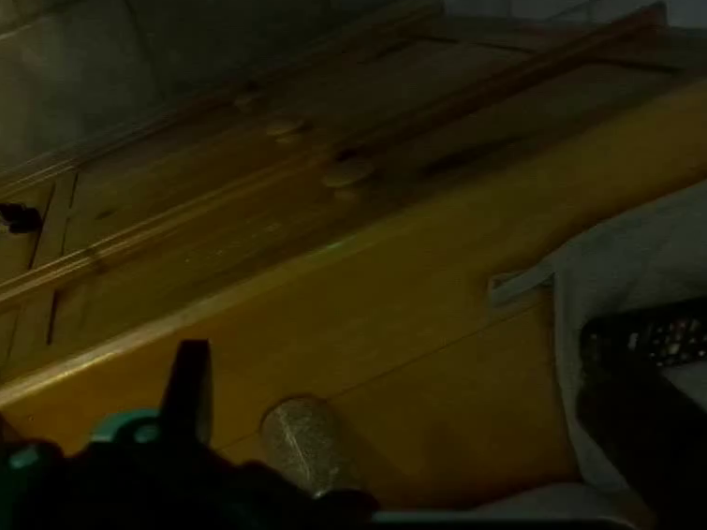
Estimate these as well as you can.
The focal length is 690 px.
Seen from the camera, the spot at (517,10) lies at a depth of 128.0 centimetres.
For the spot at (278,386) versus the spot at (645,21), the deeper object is the spot at (645,21).
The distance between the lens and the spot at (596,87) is 57.3 centimetres.
